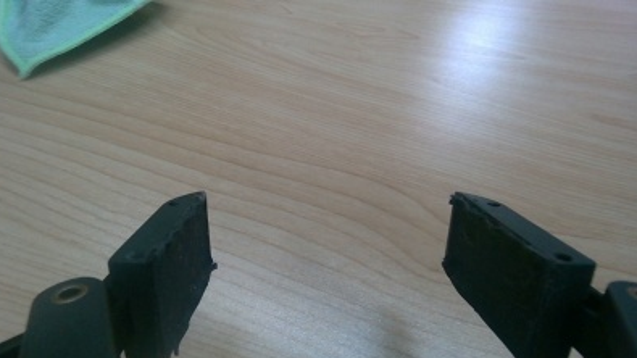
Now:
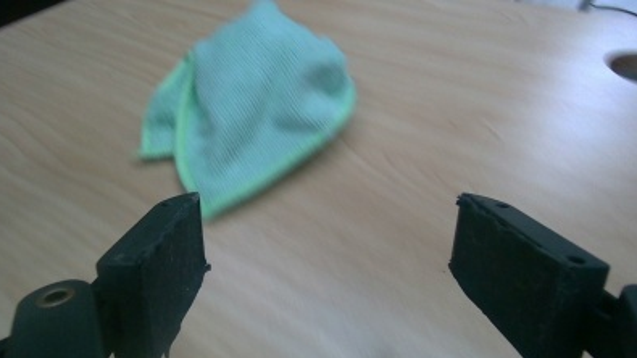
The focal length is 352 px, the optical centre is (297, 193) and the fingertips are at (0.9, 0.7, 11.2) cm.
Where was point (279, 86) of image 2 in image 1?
out of view
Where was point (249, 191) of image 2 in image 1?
[65, 49]
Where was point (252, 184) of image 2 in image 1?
[69, 43]
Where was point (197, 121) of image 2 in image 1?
[16, 5]
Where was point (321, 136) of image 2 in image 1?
[131, 6]
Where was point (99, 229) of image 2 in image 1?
out of view
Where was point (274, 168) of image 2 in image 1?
[90, 31]
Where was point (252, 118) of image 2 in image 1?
out of view
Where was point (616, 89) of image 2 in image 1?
out of view
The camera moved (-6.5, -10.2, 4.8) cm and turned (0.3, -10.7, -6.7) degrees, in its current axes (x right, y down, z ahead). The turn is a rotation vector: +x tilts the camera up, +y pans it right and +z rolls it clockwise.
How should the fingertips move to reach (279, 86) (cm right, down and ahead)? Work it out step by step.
Match in image 1: out of view, so can't triangulate
Depth ~ 21.3 cm
Right of the camera = (x - centre x) * depth / focal length = (279 - 297) * 21.3 / 352 = -1.1 cm
Down from the camera = (y - centre y) * depth / focal length = (86 - 193) * 21.3 / 352 = -6.5 cm
From the fingertips = (right, down, depth) - fingertips = (-1.1, -6.5, 21.3) - (0.9, 0.7, 11.2) = (-2.0, -7.2, 10.1) cm
Between the fingers? no
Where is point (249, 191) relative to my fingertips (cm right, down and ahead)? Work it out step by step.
Match in image 1: (65, 49)
Lens distortion: small
With the camera's turn undone = (65, 49) rotated by (-0.3, 10.7, 6.7) degrees = (166, 44)
Disparity in y = 44 - 191 = -147 px
Pixels from centre = 44 - 193 = -149 px
Depth = (focal length * move down - pixels from centre * move ahead) / disparity = (352 * (-10.2) - (-149) * 4.8) / (-147) = (-3590.4 - (-715.2)) / (-147) = -2875.2 / (-147) = 19.6 cm
Right of the camera = (x - centre x) * depth / focal length = (249 - 297) * 19.6 / 352 = -2.7 cm
Down from the camera = (y - centre y) * depth / focal length = (191 - 193) * 19.6 / 352 = -0.1 cm
From the fingertips = (right, down, depth) - fingertips = (-2.7, -0.1, 19.6) - (0.9, 0.7, 11.2) = (-3.6, -0.8, 8.4) cm
Between the fingers? no
